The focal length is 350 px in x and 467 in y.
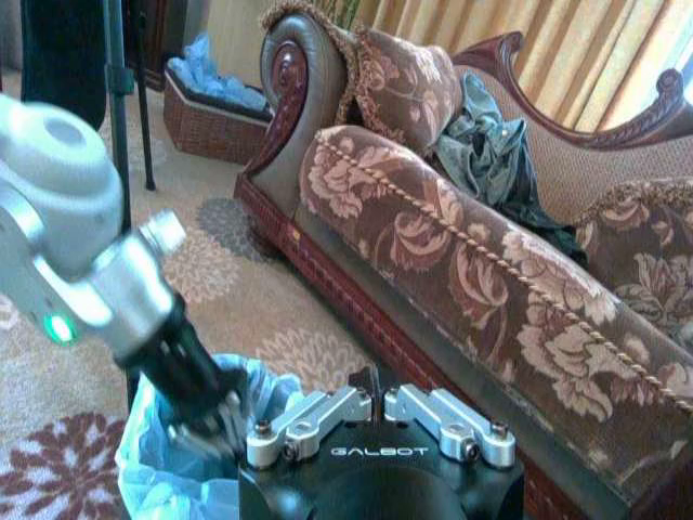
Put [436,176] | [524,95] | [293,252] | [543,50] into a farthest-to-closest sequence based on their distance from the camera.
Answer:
[543,50]
[524,95]
[293,252]
[436,176]

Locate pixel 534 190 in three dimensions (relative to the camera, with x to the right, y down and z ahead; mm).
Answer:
(670, -209, 1274)

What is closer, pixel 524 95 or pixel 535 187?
pixel 535 187

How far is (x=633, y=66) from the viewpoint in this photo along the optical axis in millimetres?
1712

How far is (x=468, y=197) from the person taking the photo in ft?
2.775

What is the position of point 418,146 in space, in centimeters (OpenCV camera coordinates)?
(21.5, -28.1, 110.0)

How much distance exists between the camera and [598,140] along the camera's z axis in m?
1.404

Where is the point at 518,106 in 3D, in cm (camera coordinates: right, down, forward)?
(72.4, -51.6, 150.7)

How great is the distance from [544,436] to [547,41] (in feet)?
5.988

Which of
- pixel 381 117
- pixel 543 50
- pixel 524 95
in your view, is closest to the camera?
pixel 381 117

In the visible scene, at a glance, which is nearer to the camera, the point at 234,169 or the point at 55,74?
the point at 55,74

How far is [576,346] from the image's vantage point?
664mm

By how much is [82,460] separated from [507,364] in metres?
0.775

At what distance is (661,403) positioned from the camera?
0.606 m

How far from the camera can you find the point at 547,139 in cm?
145.5

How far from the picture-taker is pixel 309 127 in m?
1.059

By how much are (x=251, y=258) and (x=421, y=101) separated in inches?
26.46

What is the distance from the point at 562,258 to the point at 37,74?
1.248 m

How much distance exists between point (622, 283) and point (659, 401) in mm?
569

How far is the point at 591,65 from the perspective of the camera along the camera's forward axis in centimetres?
182.4

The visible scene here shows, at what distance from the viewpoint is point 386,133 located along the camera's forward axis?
1.012 metres

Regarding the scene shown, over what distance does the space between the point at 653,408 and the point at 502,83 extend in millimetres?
1228
